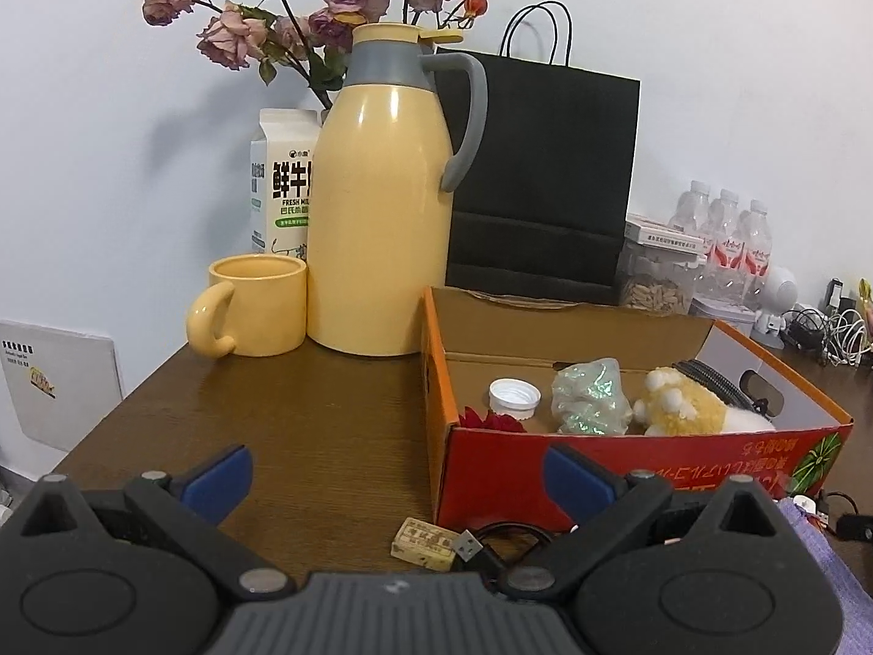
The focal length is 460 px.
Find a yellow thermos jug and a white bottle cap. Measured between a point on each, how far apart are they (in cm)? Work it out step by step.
Yellow thermos jug: at (389, 172), depth ≈ 36.9 cm
White bottle cap: at (511, 396), depth ≈ 34.4 cm
Offset across the image ≈ 20.8 cm
Depth offset = 36.9 - 34.4 = 2.5 cm
Total distance = √(offset across the image² + depth offset²) = √(20.8² + 2.5²) = 20.9 cm
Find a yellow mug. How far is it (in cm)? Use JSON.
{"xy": [253, 305], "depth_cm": 39.1}
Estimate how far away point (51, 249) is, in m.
0.700
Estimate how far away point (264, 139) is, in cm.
44.1
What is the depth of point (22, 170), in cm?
64.3
